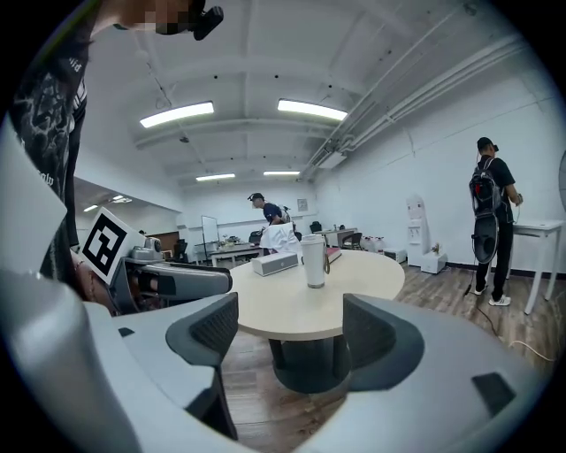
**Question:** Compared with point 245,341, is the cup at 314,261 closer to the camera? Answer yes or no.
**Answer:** yes

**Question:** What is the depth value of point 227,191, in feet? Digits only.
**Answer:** 17.0

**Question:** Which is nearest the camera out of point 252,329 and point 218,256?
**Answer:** point 252,329

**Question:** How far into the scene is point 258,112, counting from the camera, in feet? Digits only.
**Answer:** 8.1

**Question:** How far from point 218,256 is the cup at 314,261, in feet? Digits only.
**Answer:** 5.9

